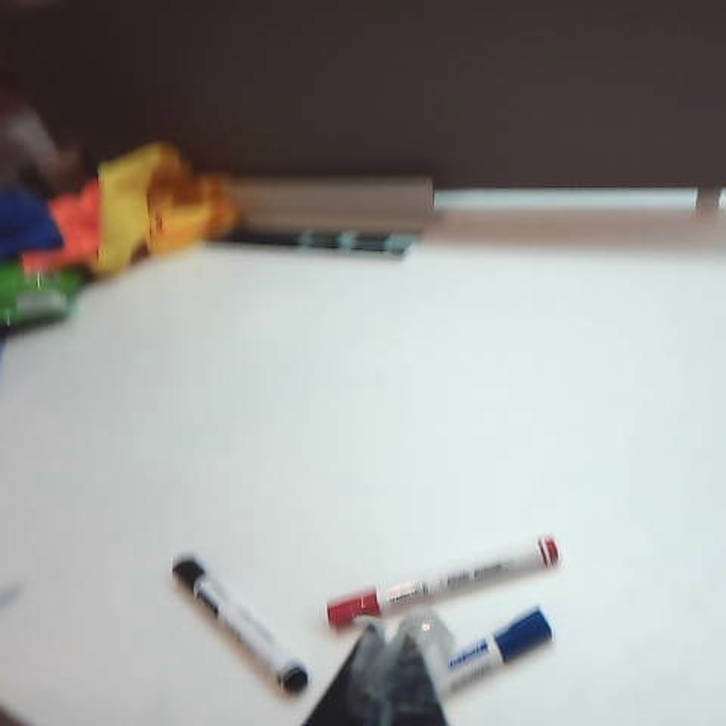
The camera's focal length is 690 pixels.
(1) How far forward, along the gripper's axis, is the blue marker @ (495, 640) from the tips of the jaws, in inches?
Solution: 7.2 in
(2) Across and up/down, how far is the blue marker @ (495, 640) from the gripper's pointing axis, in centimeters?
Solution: Right 2.7 cm / down 25.1 cm
